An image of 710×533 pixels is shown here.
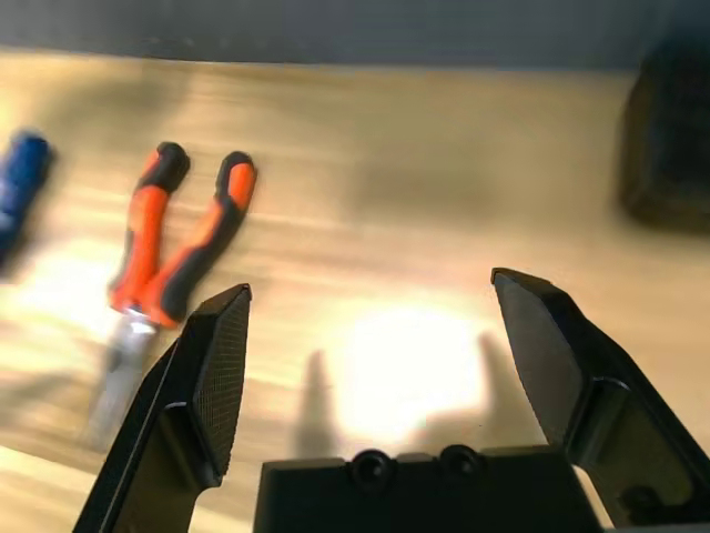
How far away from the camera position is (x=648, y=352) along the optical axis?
0.19 metres

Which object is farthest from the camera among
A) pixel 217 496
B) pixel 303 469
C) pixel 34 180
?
pixel 34 180

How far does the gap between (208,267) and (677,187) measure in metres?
0.22

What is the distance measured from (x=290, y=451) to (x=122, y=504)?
14.4 centimetres

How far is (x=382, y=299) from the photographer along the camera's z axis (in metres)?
0.22

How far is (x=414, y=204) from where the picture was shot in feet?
0.76

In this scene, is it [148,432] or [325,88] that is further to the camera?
[325,88]

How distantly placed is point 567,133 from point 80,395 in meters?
0.29

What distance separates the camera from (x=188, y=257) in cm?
22.6

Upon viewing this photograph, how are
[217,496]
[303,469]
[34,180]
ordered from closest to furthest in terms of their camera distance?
[303,469] → [217,496] → [34,180]

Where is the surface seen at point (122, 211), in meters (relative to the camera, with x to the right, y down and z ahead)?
(-0.131, -0.032, 0.251)

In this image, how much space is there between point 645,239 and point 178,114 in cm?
26.9

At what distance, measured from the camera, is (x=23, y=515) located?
201mm

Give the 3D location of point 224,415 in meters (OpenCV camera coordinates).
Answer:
(-0.028, 0.034, 0.098)

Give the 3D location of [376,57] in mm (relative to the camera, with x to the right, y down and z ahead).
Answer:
(16, -123, 257)

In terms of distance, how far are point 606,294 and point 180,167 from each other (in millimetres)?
234

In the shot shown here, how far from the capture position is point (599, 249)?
20.9 cm

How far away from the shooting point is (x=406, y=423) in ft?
0.64

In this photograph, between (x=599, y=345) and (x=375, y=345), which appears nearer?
(x=599, y=345)

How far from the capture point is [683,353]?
189 mm

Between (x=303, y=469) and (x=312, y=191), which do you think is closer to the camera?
(x=303, y=469)

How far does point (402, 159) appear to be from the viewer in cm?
24.2

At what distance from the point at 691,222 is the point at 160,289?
0.25m
